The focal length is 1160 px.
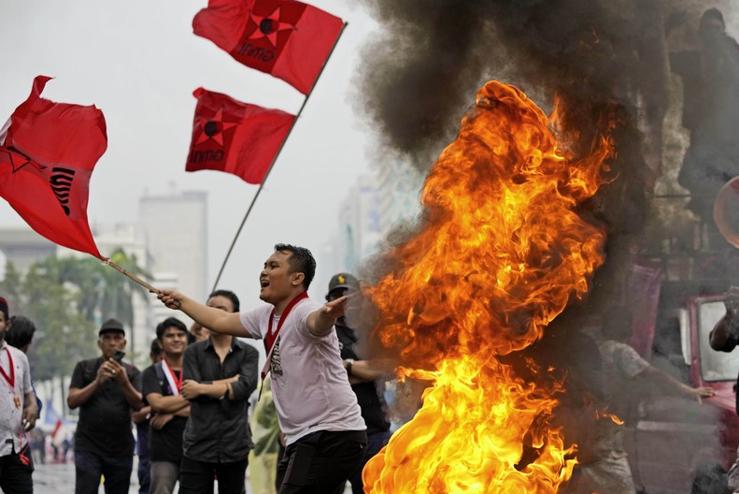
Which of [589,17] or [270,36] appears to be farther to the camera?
[270,36]

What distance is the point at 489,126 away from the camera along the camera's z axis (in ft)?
21.1

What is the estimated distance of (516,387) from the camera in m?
6.26

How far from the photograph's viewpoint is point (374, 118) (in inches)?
288

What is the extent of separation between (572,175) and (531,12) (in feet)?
3.40

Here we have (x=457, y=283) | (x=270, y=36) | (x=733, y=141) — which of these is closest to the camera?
(x=457, y=283)

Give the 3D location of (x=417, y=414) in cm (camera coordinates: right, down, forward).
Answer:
(25, 88, 613)

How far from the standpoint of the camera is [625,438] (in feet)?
29.1

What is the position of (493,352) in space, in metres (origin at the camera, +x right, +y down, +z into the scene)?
(0.66, 0.56, 6.16)

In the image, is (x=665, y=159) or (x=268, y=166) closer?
(x=665, y=159)

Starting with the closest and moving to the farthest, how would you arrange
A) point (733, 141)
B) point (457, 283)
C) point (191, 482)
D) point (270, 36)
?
point (457, 283) < point (191, 482) < point (733, 141) < point (270, 36)

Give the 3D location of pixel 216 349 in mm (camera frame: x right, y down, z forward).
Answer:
(-1115, 745, 8453)

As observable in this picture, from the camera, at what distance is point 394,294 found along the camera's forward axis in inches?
241

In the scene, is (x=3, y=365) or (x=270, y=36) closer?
(x=3, y=365)

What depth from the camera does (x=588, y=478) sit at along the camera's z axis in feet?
22.8

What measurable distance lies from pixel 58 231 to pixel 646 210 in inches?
142

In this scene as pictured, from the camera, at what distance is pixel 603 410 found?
23.2 ft

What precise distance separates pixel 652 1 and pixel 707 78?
5.67ft

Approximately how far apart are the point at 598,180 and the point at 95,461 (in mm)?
4607

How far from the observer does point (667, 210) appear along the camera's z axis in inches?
353

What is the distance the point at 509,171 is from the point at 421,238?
0.61 metres

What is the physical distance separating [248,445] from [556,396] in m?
2.58

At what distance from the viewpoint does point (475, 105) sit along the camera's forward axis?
6506 mm
